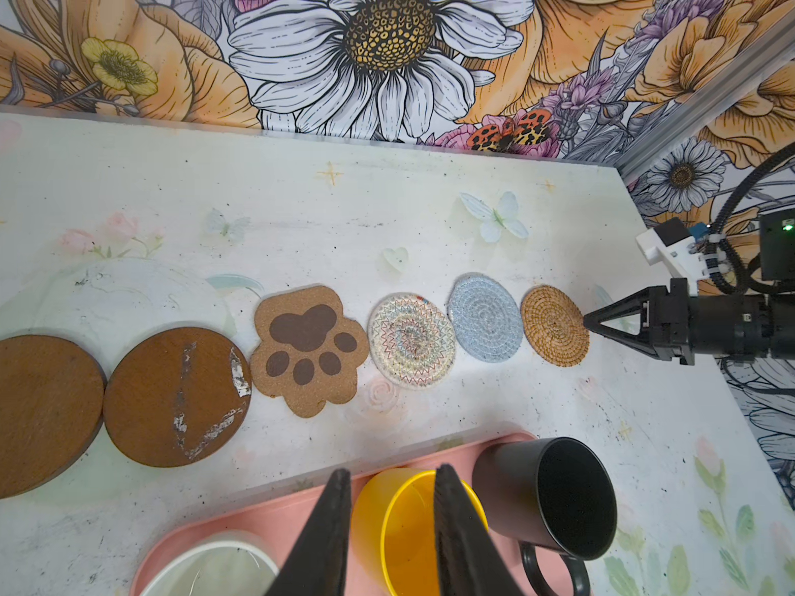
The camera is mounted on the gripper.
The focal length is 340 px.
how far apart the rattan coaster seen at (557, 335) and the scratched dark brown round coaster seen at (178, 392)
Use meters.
0.438 meters

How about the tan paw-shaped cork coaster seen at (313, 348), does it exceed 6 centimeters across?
yes

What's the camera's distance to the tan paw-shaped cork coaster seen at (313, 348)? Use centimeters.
34.7 centimeters

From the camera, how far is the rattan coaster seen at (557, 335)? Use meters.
0.461 meters

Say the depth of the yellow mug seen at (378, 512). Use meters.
0.237 meters

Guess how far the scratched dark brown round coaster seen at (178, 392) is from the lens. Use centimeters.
29.1 centimeters

